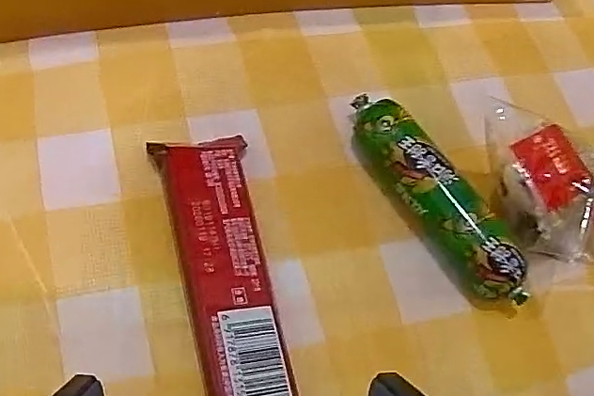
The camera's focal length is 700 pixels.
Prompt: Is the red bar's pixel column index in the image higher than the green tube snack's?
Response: no

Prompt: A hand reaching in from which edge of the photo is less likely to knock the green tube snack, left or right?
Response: left

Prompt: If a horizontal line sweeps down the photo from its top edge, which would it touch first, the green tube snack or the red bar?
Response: the green tube snack

